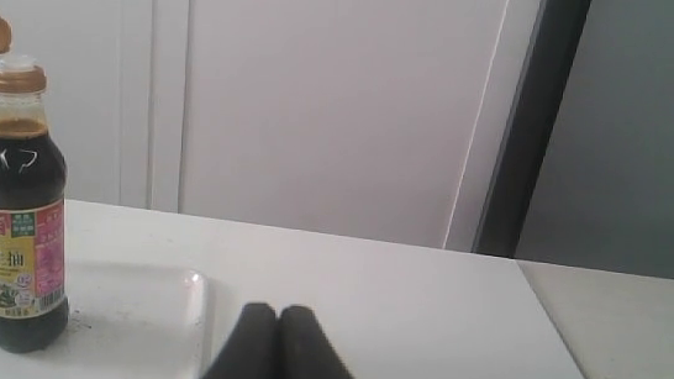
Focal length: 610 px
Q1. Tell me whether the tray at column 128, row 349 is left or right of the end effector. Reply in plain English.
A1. Left, I think.

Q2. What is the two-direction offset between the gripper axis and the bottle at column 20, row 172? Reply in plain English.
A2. It's 18.1 centimetres left and 7.0 centimetres down.

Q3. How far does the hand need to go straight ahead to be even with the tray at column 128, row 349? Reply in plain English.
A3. Looks like 33.7 centimetres.

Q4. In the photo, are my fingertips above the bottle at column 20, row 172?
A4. No.

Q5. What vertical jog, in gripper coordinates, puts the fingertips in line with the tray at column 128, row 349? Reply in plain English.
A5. It's 23.6 centimetres down in the gripper's frame.

